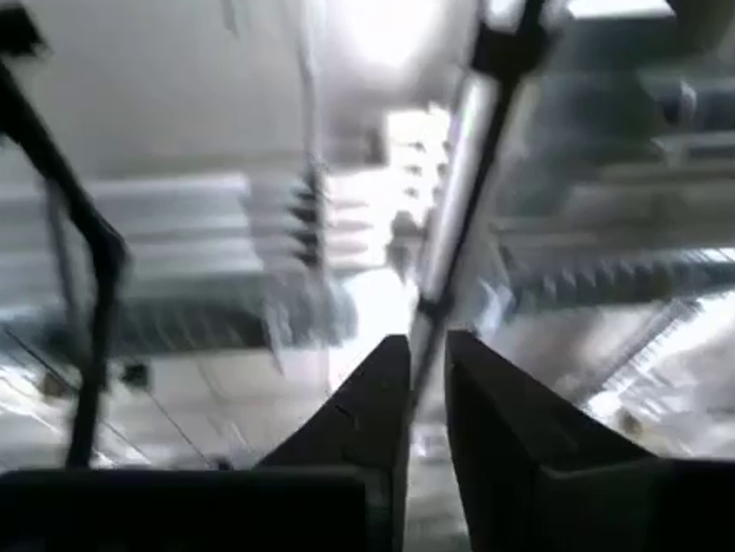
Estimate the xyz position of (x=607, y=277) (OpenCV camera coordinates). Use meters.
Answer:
(1.243, 0.009, 2.826)

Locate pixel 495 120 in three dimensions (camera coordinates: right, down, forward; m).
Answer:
(0.315, -0.380, 1.340)

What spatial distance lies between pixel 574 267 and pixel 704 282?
734mm

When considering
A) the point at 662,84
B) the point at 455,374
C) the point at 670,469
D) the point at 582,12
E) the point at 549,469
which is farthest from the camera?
the point at 662,84

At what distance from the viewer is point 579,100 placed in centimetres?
172.2

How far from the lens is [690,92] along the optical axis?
71.15 inches

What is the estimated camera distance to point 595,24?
145.1cm

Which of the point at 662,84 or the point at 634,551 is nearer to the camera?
the point at 634,551

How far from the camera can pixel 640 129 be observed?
182.2 cm

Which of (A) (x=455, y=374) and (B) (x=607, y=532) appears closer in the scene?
(B) (x=607, y=532)

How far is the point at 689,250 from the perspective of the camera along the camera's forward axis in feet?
9.431

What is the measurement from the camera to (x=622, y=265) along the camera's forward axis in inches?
111.37

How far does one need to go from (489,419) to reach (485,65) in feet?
4.176

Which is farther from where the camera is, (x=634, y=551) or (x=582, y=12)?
(x=582, y=12)

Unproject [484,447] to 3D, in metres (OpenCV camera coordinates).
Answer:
(0.017, 0.025, 0.079)

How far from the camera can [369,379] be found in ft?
0.274

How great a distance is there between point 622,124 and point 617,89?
0.442ft

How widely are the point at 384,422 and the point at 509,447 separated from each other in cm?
1.6

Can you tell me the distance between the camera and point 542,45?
1.182 meters

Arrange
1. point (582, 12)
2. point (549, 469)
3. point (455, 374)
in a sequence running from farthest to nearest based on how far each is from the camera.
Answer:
point (582, 12), point (455, 374), point (549, 469)

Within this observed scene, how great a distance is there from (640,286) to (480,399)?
310.4cm

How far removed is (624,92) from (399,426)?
6.341ft

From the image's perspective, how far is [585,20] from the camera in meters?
1.434
